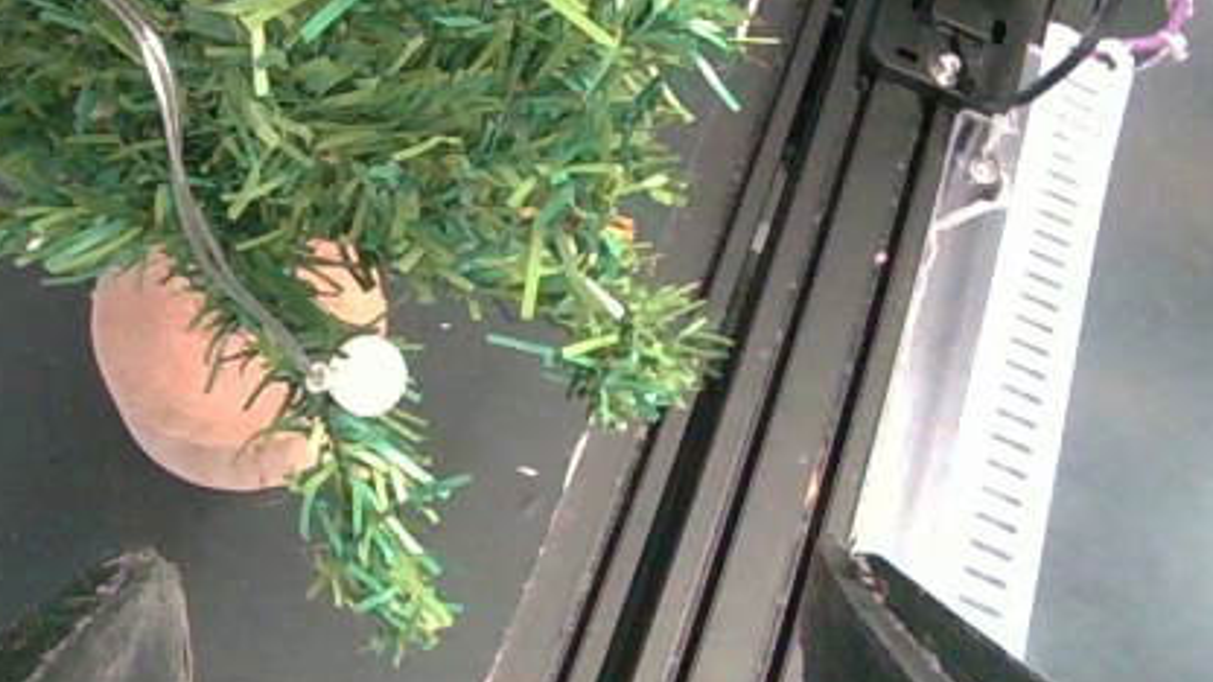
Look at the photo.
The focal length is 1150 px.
- How far should the jaws open to grab the white bulb at (365, 374)? Report lengths in millimetres. Roughly is fine.
- Approximately 15 mm.
- I want to know how far the white bulb at (365, 374) is from the camera. Report lengths in millimetres. Roughly is fine.
- Approximately 220 mm.
